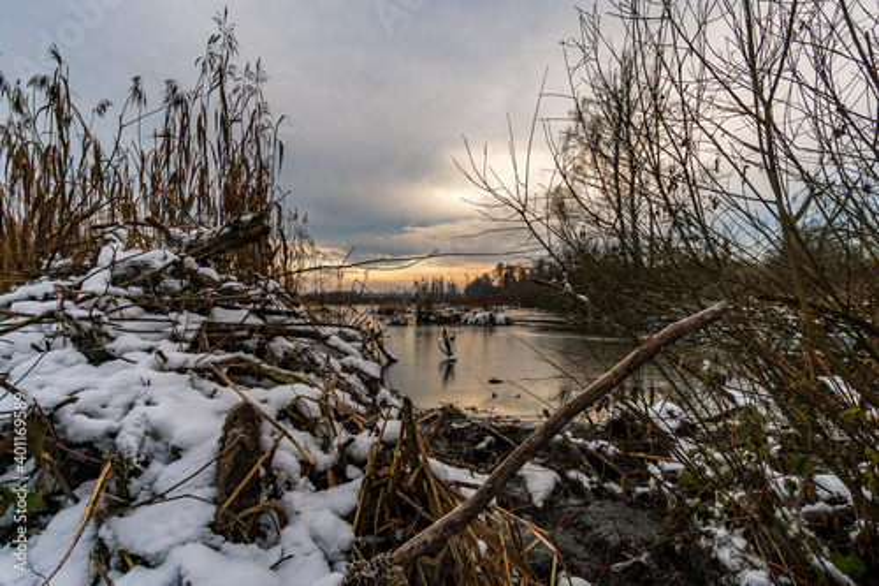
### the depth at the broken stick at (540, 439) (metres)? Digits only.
1.44

